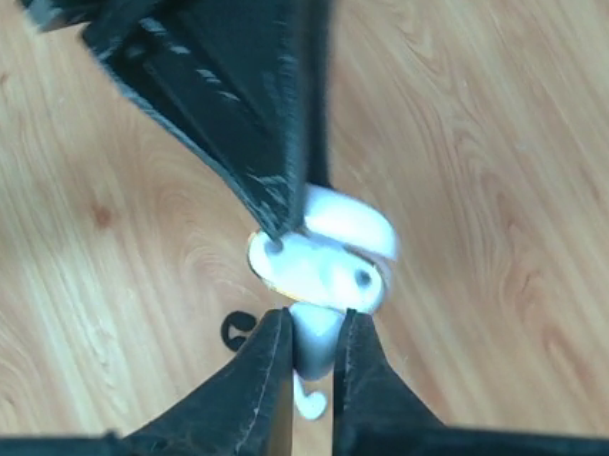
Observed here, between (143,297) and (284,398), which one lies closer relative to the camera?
(284,398)

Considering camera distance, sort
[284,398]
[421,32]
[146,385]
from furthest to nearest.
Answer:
[421,32]
[146,385]
[284,398]

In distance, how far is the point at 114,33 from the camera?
6.91 inches

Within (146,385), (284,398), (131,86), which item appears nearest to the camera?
(284,398)

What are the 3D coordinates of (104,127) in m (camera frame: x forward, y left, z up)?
(0.448, 0.142, 0.072)

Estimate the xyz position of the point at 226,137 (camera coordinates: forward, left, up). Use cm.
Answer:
(19.7, 2.5, 2.9)

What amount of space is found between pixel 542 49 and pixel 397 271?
0.694 ft

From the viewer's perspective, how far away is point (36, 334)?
408 mm

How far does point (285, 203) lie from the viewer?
0.199m

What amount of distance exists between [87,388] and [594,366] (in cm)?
33.8

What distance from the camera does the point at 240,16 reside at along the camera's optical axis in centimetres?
17.7

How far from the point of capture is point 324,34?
7.48 inches

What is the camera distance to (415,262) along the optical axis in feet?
1.387

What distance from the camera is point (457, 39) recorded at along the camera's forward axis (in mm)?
469

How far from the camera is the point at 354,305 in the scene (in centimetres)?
21.9

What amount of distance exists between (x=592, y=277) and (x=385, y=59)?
0.720ft

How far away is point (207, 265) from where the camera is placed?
42.1cm

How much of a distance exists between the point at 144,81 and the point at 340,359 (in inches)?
4.79

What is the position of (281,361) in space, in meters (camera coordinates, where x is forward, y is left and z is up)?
(0.109, 0.004, -0.024)

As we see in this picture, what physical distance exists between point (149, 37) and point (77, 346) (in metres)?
0.281

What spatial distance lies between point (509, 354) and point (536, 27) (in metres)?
0.254

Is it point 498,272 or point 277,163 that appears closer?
point 277,163

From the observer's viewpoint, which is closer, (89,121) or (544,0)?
(89,121)
